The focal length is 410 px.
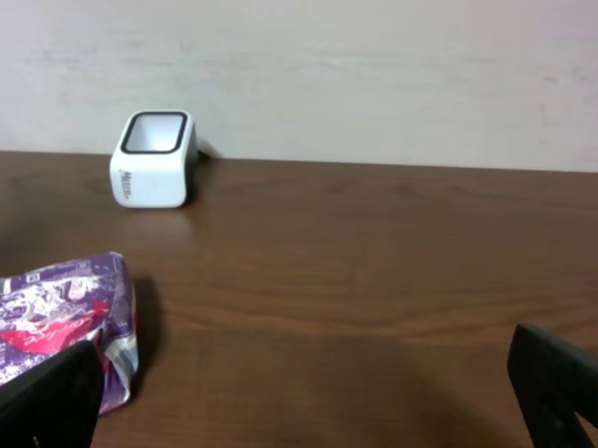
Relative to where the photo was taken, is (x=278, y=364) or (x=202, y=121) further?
(x=202, y=121)

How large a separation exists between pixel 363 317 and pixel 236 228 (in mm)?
183

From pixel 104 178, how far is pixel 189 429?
1.349 ft

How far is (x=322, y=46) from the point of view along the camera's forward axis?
0.521 m

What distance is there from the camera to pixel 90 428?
0.293 ft

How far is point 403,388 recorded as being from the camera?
0.900 ft

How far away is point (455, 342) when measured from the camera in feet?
1.012

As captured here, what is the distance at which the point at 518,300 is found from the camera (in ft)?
1.140

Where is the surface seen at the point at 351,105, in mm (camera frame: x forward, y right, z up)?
(556, 73, 164)

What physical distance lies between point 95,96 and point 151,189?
0.223 meters

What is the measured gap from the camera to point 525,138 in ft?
1.835

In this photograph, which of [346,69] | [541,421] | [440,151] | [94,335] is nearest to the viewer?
[541,421]

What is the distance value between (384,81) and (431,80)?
61mm

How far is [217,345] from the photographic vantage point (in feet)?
1.007

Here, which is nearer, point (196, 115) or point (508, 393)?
point (508, 393)

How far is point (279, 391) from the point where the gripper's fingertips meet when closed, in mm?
195

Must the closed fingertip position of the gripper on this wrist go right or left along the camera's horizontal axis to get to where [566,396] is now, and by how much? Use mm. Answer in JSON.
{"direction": "right", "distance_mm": 52}

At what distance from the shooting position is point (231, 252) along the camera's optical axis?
1.344 feet

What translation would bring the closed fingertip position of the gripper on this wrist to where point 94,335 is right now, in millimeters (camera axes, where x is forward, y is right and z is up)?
(137, -118, -30)

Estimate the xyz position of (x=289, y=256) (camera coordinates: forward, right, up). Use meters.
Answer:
(0.403, -0.009, -0.033)

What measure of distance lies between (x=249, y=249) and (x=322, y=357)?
153 mm

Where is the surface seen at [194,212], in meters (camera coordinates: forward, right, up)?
(0.479, -0.123, 0.014)

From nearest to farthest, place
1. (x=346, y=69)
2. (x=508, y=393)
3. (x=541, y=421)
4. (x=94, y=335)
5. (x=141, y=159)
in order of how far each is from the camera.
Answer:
(x=541, y=421), (x=94, y=335), (x=508, y=393), (x=141, y=159), (x=346, y=69)

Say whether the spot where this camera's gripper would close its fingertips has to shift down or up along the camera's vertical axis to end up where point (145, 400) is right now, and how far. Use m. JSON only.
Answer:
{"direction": "down", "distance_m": 0.083}

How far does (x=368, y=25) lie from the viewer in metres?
0.504

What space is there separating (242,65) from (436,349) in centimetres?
42.9

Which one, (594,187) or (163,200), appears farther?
(594,187)
